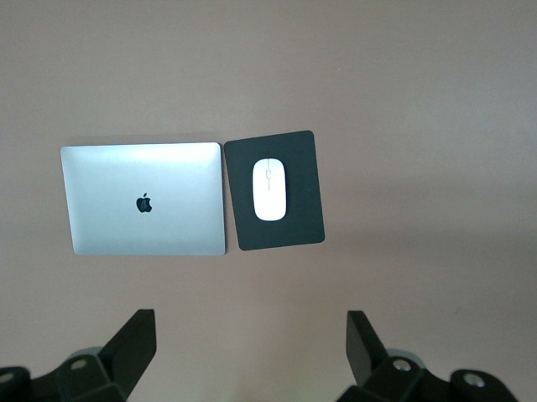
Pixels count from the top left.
Would a person facing the camera see the white mouse to the right of the silver laptop?
[1] no
[2] yes
1

In a 1x2 grid whose cells are indexed by increasing x, which cell contains the silver laptop, column 1 or column 0?
[1] column 0
[2] column 1
1

If each had a box made to fit it snugly and you swapped their boxes, which would not fit in its new box, the silver laptop or the white mouse?
[1] the silver laptop
[2] the white mouse
1

If a gripper carried one of them right in front of its camera, which would leave more of the scene visible, the white mouse or the silver laptop?
[1] the white mouse
[2] the silver laptop
1

